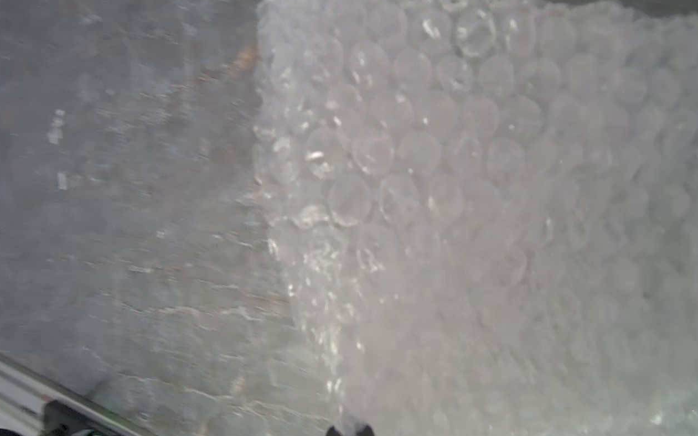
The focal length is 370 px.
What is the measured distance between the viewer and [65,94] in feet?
1.317

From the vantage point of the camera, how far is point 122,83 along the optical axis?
14.38 inches

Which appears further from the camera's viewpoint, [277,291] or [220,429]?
[220,429]

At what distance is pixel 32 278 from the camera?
0.439 m

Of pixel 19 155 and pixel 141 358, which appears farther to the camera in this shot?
pixel 19 155

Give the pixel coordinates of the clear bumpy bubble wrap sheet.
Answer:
[501,174]

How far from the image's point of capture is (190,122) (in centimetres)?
33.1

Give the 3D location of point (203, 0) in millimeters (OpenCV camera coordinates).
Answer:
(-122, -170, 322)

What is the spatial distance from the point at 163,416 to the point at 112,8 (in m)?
0.375

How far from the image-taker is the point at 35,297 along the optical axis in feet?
1.440

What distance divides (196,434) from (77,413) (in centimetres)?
18.1

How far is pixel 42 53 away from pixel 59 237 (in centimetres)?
18.9

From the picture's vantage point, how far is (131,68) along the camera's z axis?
35.9 cm

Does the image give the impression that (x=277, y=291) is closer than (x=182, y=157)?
Yes

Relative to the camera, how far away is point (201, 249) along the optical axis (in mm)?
331

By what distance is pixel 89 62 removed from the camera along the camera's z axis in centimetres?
38.3

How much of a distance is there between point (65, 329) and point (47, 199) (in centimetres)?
14.0

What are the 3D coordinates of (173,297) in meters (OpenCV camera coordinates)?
(-0.165, 0.070, 0.346)
